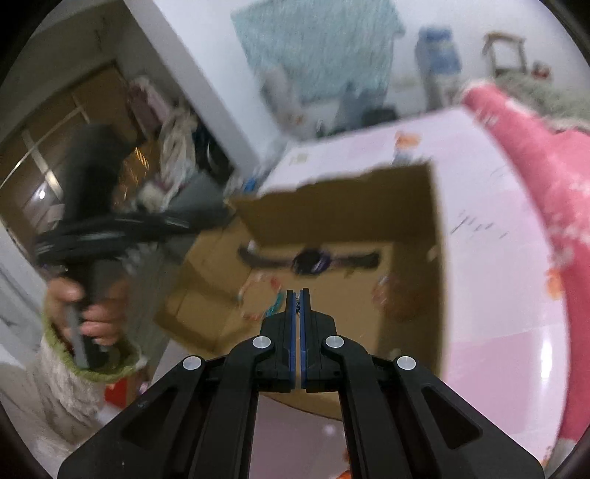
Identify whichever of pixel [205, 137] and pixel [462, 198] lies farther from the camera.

pixel [205, 137]

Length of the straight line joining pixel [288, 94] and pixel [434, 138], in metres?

1.62

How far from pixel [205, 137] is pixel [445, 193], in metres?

2.09

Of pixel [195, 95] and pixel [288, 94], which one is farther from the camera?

pixel [288, 94]

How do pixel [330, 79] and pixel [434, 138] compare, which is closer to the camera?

pixel [434, 138]

